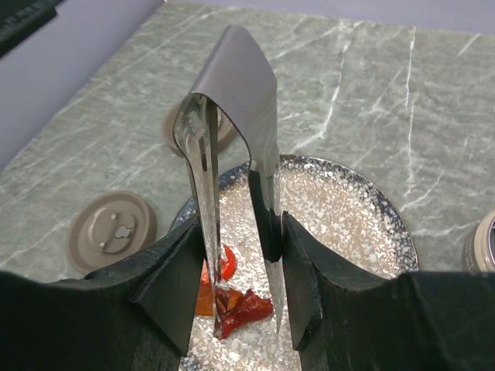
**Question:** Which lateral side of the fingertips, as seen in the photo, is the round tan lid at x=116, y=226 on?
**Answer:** Left

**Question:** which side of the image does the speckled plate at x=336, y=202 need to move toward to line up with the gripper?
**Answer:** Left

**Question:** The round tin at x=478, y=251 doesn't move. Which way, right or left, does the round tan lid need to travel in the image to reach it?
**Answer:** Right

